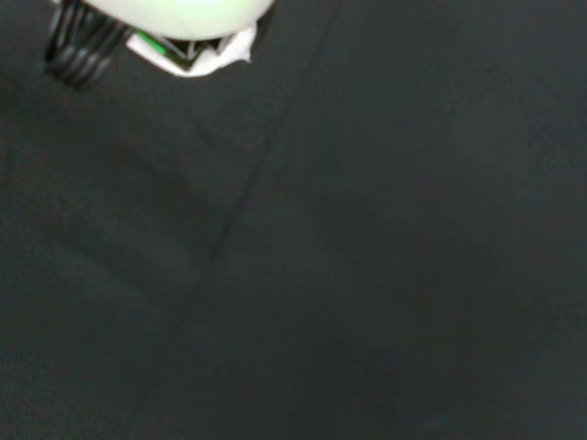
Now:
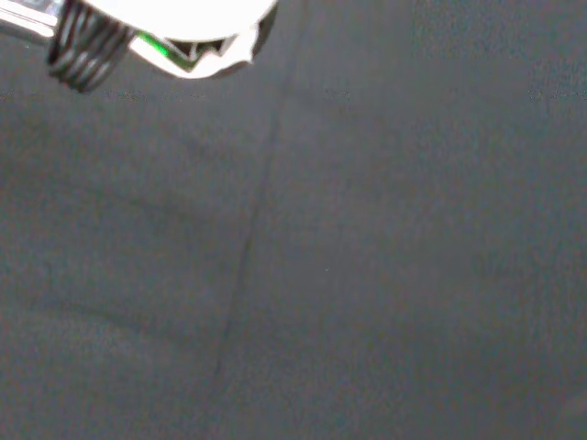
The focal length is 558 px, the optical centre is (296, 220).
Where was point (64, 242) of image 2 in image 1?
[78, 187]
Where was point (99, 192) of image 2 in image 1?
[116, 151]
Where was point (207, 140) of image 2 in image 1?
[213, 129]
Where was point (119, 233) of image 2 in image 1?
[125, 191]
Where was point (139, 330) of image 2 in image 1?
[126, 278]
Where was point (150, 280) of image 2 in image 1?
[143, 238]
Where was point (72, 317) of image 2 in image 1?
[73, 254]
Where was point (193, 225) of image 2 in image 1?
[187, 201]
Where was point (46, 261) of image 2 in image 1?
[60, 200]
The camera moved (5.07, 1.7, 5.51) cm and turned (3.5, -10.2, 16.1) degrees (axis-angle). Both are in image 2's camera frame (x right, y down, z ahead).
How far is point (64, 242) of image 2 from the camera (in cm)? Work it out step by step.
Match in image 1: (78, 187)
Lens distortion: small
Corrected for the turn = (78, 187) rotated by (-3.5, 10.2, -16.1) degrees = (189, 267)
Disparity in x = 189 - 64 = 125 px
Pixels from centre = 189 - 296 = -107 px
Depth = (focal length * move right - pixels from centre * move ahead) / disparity = (558 * 5.07 - (-107) * 5.51) / 125 = (2829.06 - (-589.57)) / 125 = 3418.63 / 125 = 27.3 cm
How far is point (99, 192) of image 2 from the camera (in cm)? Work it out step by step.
Match in image 1: (116, 151)
Lens distortion: small
Corrected for the turn = (116, 151) rotated by (-3.5, 10.2, -16.1) degrees = (213, 224)
Disparity in x = 213 - 99 = 114 px
Pixels from centre = 213 - 296 = -83 px
Depth = (focal length * move right - pixels from centre * move ahead) / disparity = (558 * 5.07 - (-83) * 5.51) / 114 = (2829.06 - (-457.33)) / 114 = 3286.39 / 114 = 28.8 cm
